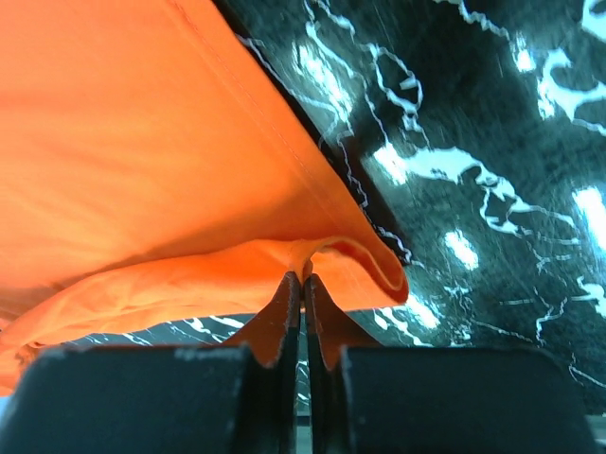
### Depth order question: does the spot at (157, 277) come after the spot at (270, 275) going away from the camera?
Yes

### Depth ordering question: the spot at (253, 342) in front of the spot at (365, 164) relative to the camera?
Yes

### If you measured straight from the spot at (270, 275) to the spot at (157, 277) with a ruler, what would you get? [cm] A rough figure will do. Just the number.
9

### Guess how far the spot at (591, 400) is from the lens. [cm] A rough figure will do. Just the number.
24

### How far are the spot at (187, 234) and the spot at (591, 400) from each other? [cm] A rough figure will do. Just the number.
28

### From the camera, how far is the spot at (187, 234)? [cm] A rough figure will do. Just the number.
22

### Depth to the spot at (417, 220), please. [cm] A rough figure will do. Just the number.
17

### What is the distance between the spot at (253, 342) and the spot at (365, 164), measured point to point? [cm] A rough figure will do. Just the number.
10

